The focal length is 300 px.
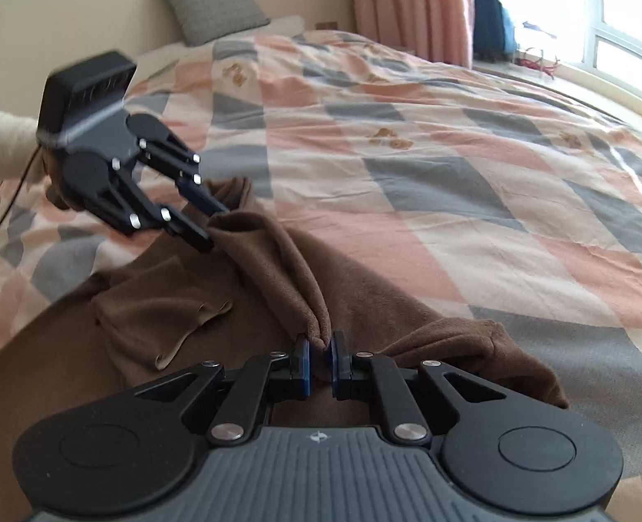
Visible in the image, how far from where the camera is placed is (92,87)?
16.5cm

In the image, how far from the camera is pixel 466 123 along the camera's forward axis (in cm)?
42.7

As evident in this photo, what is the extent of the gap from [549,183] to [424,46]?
133.9 cm

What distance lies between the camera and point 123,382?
154 millimetres

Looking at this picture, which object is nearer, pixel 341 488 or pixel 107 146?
pixel 341 488

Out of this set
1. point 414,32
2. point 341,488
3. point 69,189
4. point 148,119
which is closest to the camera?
point 341,488

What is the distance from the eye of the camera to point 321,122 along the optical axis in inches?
19.00

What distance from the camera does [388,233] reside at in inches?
10.47

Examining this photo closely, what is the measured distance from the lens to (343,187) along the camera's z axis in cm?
33.4

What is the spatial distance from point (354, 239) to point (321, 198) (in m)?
0.082

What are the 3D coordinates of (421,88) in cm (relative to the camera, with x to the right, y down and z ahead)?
(20.5, -35.6, 55.3)

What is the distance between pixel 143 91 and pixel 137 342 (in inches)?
33.59

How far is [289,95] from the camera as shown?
612 mm

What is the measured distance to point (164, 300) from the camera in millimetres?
183

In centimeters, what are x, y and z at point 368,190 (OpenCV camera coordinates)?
(5.0, -7.4, 32.4)

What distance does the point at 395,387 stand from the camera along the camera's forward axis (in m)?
0.075

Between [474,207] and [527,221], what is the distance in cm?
5.5

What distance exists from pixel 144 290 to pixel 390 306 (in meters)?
0.165

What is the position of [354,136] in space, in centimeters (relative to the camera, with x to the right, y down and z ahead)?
(4.7, -18.0, 42.6)

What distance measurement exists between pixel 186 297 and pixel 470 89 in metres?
0.659

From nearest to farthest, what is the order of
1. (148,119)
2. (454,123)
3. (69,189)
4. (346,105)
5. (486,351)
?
(486,351)
(69,189)
(148,119)
(454,123)
(346,105)

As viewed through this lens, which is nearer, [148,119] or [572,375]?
[572,375]
